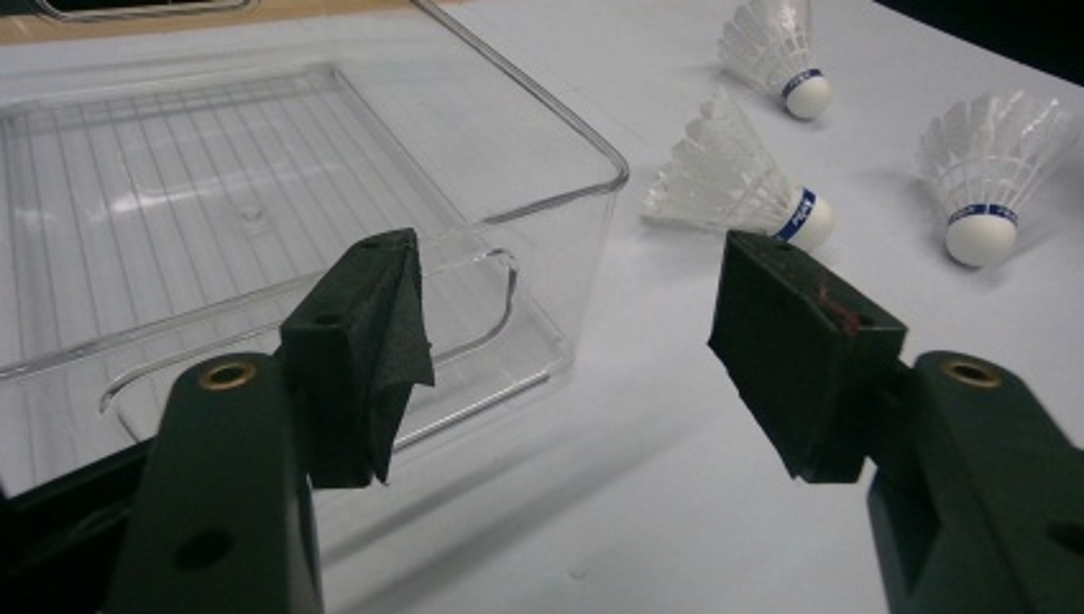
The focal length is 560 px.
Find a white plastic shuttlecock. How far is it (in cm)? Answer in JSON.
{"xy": [995, 144], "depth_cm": 25.9}
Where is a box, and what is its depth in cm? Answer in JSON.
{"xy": [241, 134], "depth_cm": 26.7}
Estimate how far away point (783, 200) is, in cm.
23.8
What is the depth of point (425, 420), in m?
0.17
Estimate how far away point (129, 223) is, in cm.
21.7
